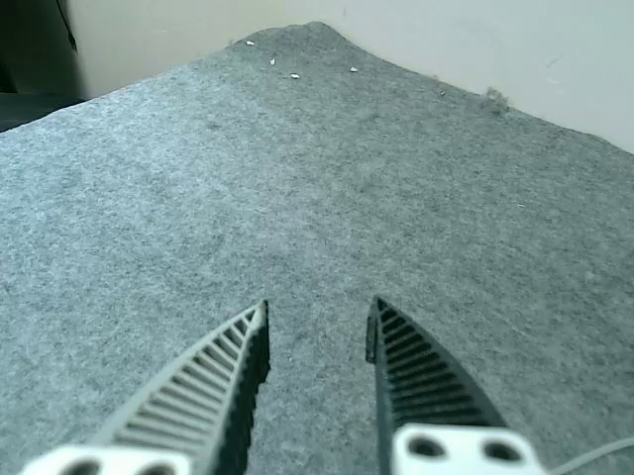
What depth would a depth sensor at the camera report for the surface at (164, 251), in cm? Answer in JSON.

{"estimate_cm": 27.3}

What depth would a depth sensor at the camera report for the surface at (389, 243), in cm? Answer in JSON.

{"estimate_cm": 28.3}

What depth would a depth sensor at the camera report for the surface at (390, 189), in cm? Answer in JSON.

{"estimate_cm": 31.4}

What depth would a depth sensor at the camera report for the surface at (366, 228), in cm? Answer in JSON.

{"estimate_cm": 29.1}

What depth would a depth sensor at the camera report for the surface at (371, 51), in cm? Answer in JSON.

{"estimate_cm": 45.4}

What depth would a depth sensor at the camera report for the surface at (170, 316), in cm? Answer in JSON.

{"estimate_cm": 24.5}

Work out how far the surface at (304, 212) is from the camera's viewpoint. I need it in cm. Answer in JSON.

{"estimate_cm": 29.8}

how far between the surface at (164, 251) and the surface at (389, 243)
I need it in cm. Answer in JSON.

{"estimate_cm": 13.9}

